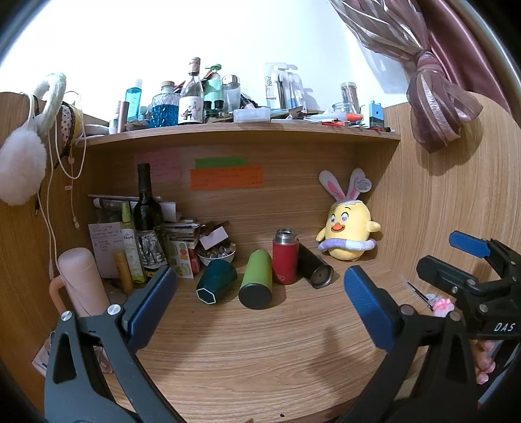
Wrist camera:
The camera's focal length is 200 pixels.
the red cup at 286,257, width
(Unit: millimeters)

It measures about 59 millimeters.

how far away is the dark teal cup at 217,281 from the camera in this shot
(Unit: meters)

0.383 meters from the camera.

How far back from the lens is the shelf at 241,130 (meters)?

About 0.341 meters.

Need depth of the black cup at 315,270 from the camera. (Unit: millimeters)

That's 417 millimeters.

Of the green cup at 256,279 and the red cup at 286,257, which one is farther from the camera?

The red cup is deeper.

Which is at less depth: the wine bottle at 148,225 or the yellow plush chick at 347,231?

The wine bottle, by the look of it.

